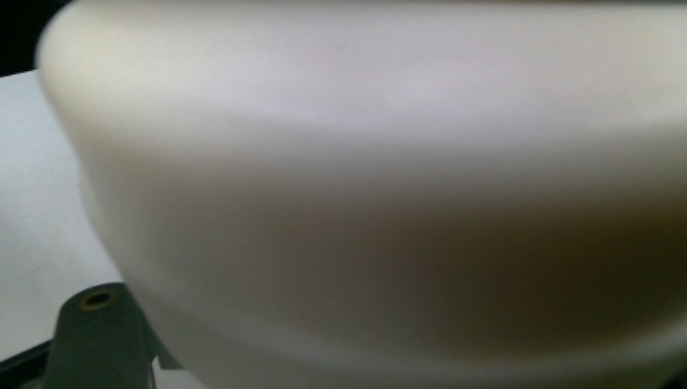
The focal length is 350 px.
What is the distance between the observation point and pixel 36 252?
162 mm

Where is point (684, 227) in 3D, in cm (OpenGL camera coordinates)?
(17.5, -1.7, -17.9)

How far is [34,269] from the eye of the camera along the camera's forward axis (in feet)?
0.51

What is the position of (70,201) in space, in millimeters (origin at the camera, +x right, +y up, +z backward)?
(-147, -4, -188)

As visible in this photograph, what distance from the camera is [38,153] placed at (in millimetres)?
224

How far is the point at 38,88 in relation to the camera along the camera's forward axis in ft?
0.98

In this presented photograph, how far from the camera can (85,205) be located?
0.19m

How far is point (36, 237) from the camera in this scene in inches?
6.65

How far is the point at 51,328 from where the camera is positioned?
0.441ft

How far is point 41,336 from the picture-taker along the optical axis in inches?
5.19

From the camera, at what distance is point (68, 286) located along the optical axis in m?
0.15

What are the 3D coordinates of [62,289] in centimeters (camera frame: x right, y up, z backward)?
(-11.8, -4.0, -14.7)
